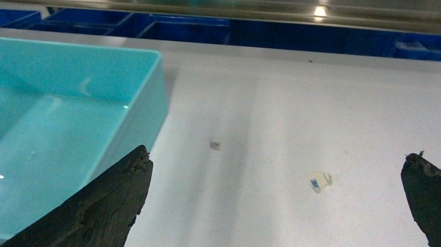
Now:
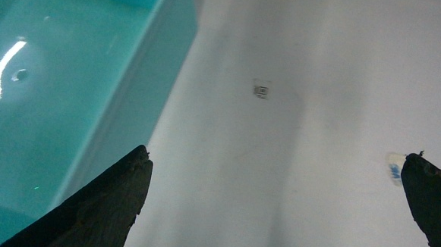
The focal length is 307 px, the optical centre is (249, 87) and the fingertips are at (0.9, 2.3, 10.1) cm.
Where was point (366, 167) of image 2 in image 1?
[295, 184]
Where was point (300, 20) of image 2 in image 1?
[239, 98]
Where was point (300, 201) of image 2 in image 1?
[250, 213]
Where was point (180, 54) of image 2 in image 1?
[155, 127]
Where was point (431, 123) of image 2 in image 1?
[335, 149]
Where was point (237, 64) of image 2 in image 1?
[197, 130]
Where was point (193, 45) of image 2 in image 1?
[165, 122]
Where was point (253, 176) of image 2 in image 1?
[213, 201]
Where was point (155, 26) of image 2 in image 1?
[136, 106]
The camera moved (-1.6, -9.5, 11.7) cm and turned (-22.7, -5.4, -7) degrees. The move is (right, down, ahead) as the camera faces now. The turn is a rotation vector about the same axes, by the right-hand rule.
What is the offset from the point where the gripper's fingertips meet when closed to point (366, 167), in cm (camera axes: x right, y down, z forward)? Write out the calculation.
In image 1: (295, 184)
Lens distortion: small
With the camera's turn undone = (295, 184) rotated by (22.7, 5.4, 7) degrees = (318, 66)
Disparity in y = 66 - 167 = -101 px
Pixels from centre = 66 - 87 = -21 px
Depth = (focal length · move down - pixels from centre · move ahead) / disparity = (307 · (-9.5) - (-21) · 11.7) / (-101) = (-2916.5 - (-245.7)) / (-101) = -2670.8 / (-101) = 26.4 cm
Right of the camera = (x - centre x) · depth / focal length = (366 - 249) · 26.4 / 307 = 10.1 cm
Down from the camera = (y - centre y) · depth / focal length = (167 - 87) · 26.4 / 307 = 6.9 cm
From the fingertips = (right, down, depth) - fingertips = (10.1, 6.9, 26.4) - (0.9, 2.3, 10.1) = (9.2, 4.6, 16.3) cm
Between the fingers? no
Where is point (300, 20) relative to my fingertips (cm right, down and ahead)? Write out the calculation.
In image 1: (239, 98)
Lens distortion: small
With the camera's turn undone = (239, 98) rotated by (22.7, 5.4, 7) degrees = (275, -28)
Disparity in y = -28 - 20 = -48 px
Pixels from centre = -28 - 87 = -115 px
Depth = (focal length · move down - pixels from centre · move ahead) / disparity = (307 · (-9.5) - (-115) · 11.7) / (-48) = (-2916.5 - (-1345.5)) / (-48) = -1571 / (-48) = 32.7 cm
Right of the camera = (x - centre x) · depth / focal length = (300 - 249) · 32.7 / 307 = 5.4 cm
Down from the camera = (y - centre y) · depth / focal length = (20 - 87) · 32.7 / 307 = -7.1 cm
From the fingertips = (right, down, depth) - fingertips = (5.4, -7.1, 32.7) - (0.9, 2.3, 10.1) = (4.5, -9.4, 22.6) cm
Between the fingers? no
